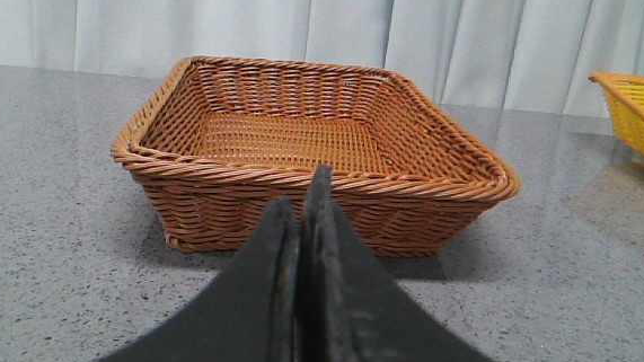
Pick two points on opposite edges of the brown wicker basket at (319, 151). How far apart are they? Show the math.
Actual span ≈ 24.2 cm
Opposite edges: (112, 152), (503, 161)
Span in the image = √((503 - 112)² + (161 - 152)²) = 391 px
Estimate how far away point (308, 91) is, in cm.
61.6
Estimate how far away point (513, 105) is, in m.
0.834
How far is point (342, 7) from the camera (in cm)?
76.9
